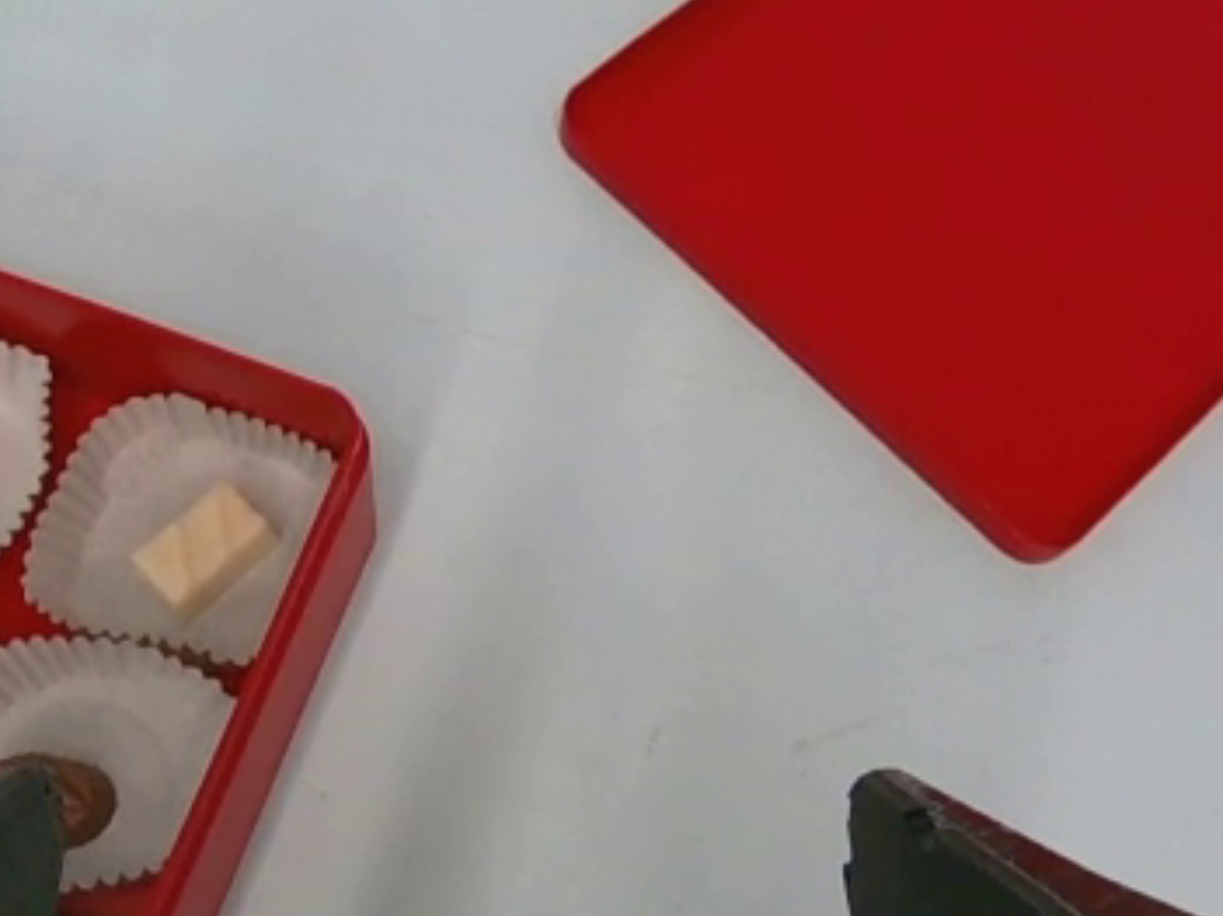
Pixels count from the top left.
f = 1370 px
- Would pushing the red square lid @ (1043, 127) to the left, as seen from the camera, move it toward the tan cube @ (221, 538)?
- yes
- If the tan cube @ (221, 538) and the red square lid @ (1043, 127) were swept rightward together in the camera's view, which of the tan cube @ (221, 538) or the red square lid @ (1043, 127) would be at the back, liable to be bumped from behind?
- the tan cube
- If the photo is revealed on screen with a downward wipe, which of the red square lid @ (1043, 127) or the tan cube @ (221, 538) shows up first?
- the red square lid
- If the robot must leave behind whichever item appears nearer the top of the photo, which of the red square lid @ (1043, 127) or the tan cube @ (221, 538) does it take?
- the tan cube
